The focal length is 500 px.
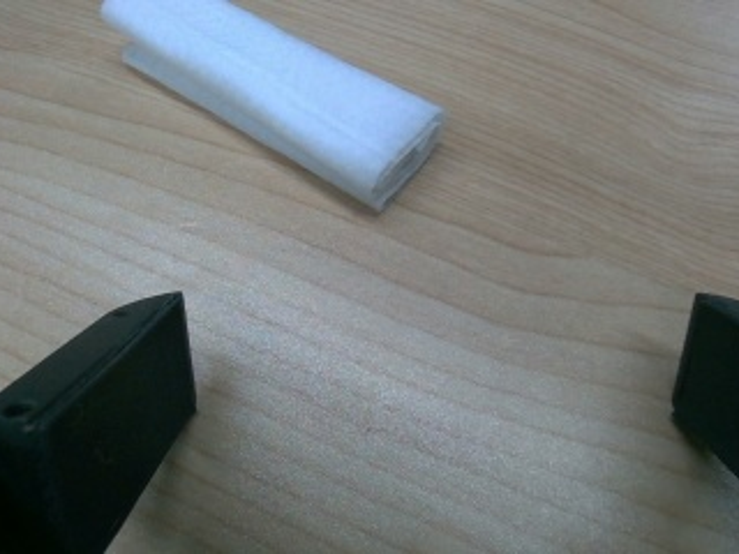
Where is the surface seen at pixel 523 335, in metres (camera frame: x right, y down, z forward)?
(0.031, 0.012, 0.100)

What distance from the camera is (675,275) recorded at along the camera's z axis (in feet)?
0.340

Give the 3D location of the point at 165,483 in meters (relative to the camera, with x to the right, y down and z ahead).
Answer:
(-0.037, 0.038, 0.092)

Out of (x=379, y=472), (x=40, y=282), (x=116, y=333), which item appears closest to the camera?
(x=116, y=333)

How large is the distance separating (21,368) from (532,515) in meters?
0.103

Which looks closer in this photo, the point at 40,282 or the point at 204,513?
the point at 204,513

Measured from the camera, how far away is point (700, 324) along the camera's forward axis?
3.03 inches

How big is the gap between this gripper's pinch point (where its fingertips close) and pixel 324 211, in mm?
33

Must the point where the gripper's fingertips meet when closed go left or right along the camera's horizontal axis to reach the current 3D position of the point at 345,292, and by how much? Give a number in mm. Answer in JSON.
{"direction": "left", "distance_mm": 18}

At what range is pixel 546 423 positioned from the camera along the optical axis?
93 millimetres

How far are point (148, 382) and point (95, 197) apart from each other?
0.068 meters

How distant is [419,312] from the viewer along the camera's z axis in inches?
4.10

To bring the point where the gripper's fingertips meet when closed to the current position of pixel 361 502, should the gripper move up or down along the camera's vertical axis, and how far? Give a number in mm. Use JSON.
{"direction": "down", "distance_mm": 32}

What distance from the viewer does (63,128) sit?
0.131 m

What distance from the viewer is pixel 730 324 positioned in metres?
0.071

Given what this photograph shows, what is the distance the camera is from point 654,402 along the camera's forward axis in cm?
9.3

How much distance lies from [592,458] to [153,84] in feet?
0.455

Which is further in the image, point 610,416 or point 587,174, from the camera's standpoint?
point 587,174

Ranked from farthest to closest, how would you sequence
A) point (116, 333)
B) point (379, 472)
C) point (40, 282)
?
point (40, 282)
point (379, 472)
point (116, 333)

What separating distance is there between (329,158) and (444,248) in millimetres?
32

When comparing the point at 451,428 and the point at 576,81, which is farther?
the point at 576,81

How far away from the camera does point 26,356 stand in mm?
104

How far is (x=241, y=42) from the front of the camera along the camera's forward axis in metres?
0.120

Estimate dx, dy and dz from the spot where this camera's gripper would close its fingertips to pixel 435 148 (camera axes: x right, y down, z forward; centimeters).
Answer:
(0.3, -4.0, 1.1)

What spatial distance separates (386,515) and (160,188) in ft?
0.292

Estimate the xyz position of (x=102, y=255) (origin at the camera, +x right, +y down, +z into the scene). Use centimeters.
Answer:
(-6.0, -0.5, 11.4)

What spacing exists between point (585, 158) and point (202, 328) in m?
0.096
